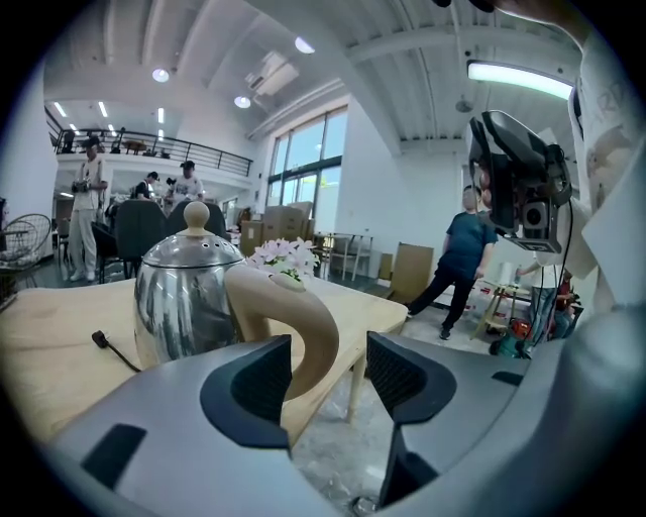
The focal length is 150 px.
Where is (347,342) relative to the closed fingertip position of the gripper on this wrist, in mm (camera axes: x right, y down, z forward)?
(42, 144, 222)

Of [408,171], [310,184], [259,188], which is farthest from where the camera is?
[259,188]

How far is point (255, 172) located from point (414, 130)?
563.6cm

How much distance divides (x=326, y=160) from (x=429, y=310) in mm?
4241

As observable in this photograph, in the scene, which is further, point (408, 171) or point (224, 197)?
point (224, 197)

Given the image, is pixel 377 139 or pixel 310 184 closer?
pixel 377 139

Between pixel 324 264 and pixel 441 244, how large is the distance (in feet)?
7.82

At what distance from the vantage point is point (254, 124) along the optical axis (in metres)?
4.78

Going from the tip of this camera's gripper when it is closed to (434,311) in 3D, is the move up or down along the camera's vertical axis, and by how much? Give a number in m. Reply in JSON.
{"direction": "down", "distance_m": 0.828}

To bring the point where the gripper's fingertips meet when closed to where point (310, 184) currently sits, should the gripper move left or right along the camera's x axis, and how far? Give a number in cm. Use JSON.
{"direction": "left", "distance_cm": 48.7}

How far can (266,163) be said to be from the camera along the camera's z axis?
5002mm

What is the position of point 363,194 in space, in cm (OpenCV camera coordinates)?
(79.4, -137.3, 306.1)

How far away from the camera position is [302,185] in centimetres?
450.4

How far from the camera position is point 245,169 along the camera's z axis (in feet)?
17.43

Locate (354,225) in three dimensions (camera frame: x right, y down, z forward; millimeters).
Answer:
(617, -726, 3258)

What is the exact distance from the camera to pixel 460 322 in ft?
5.94

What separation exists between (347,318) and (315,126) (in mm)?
5676

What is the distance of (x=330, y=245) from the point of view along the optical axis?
3185 millimetres

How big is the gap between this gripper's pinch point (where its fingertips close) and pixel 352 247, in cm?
282.9

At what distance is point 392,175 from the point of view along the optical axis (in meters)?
2.65

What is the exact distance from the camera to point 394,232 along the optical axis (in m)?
2.77

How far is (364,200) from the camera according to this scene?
3058mm

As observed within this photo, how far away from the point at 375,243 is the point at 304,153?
3.75 metres

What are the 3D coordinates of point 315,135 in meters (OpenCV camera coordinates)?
(-0.343, -3.855, 4.027)

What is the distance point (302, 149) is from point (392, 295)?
196.50 inches

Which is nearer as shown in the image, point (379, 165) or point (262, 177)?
point (379, 165)

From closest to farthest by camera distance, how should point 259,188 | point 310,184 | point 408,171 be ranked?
point 408,171, point 310,184, point 259,188
